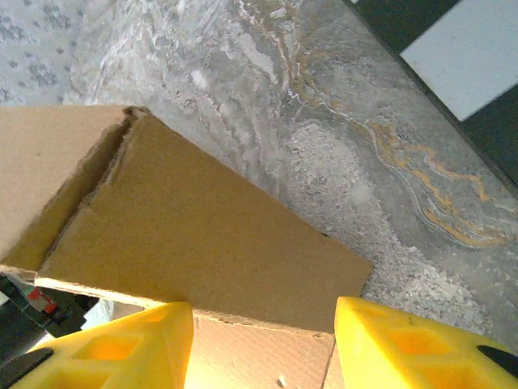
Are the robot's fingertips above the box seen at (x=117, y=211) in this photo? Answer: No.
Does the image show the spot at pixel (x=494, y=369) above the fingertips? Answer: No.
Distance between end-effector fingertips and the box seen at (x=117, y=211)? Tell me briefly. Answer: The box seen at (x=117, y=211) sits 51 millimetres from the gripper's fingertips.
